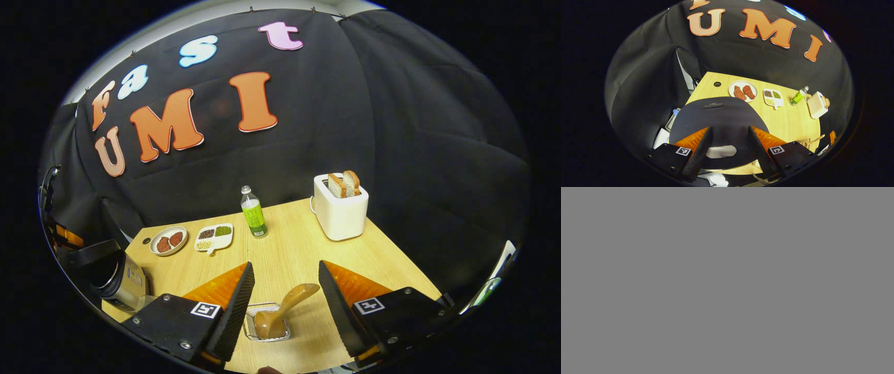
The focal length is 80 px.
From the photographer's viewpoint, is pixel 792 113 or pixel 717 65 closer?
pixel 792 113

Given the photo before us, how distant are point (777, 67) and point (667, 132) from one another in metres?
1.33

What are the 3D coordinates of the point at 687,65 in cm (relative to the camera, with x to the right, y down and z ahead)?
(-46.4, -37.8, 81.9)

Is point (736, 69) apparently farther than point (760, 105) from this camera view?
Yes

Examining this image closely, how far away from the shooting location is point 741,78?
0.71 metres

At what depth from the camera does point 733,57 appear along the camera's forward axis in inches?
23.40

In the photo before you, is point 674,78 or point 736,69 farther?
point 674,78

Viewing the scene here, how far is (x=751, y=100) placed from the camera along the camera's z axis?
511 mm

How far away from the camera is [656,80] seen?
0.53 meters

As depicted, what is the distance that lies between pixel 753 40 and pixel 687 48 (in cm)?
60.5

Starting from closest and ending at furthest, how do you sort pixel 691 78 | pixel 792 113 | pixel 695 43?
pixel 792 113
pixel 695 43
pixel 691 78

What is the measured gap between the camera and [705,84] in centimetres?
62.9

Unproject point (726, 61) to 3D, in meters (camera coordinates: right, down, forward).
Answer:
(-0.007, -0.315, 0.649)

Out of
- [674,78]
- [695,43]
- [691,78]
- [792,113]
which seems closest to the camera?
[792,113]

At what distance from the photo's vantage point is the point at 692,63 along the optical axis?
0.80 m

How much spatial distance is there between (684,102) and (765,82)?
121.4 cm

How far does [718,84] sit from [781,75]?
1.824 ft

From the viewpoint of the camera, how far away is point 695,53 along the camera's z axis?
26.97 inches

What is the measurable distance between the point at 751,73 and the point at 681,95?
1.01 m

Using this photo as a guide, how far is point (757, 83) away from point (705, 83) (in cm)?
42.1

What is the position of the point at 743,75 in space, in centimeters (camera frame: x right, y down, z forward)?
(14.4, -20.4, 74.0)

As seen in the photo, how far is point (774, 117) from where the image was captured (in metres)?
0.46

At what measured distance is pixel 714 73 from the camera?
2.429 feet
